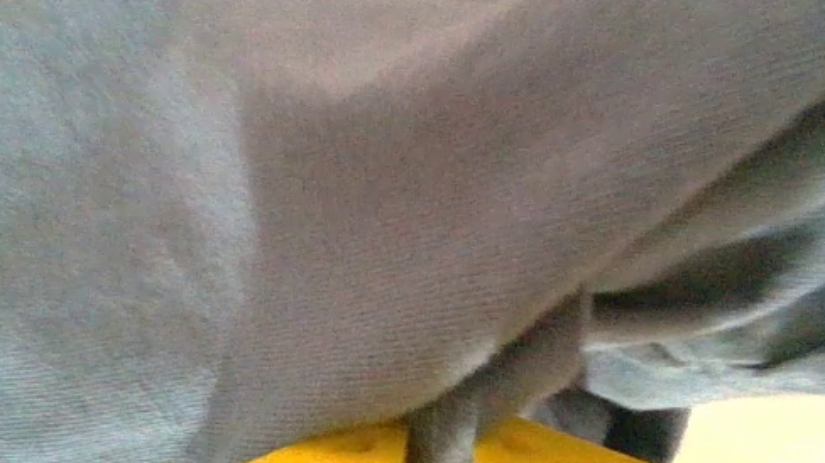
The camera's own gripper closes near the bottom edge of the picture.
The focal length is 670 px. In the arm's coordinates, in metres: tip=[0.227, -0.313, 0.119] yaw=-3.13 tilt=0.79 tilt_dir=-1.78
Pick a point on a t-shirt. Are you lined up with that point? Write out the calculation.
T-shirt: pixel (327, 156)
Spot straight below the gripper: (440, 444)
Gap right in the image ≈ -0.018 m
Gap up in the image ≈ 0.038 m
Image right, in the arm's axes = (cos(yaw), sin(yaw)) = (cos(-3.13), sin(-3.13)) = (-1.000, -0.012)
Image up, in the arm's axes = (-sin(yaw), cos(yaw)) = (0.012, -1.000)
Move = gap right * image right + gap up * image up = -0.018 * (-1.000, -0.012) + 0.038 * (0.012, -1.000) = (0.018, -0.038) m
Target = tip + move = (0.227, -0.313) + (0.018, -0.038) = (0.245, -0.351) m
Distance to move = sqrt(0.018^2 + (-0.038)^2) = 0.042 m
Lined up (within 0.02 m)? 0.042 >= 0.02, so no
